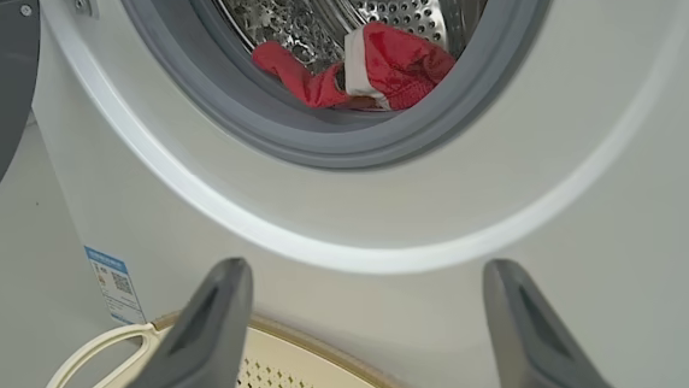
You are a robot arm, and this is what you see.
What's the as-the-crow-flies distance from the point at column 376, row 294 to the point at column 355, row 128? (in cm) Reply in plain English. 12 centimeters
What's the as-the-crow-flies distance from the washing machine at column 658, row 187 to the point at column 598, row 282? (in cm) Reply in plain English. 7 centimeters
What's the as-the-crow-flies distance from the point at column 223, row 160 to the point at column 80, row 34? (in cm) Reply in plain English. 15 centimeters
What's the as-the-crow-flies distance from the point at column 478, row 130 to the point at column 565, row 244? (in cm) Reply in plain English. 8 centimeters
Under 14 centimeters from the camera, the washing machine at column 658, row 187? No
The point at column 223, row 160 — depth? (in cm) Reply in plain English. The depth is 45 centimeters.
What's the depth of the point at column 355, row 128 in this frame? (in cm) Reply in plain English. Maybe 38 centimeters.
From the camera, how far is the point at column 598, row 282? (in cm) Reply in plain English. Its depth is about 32 centimeters.
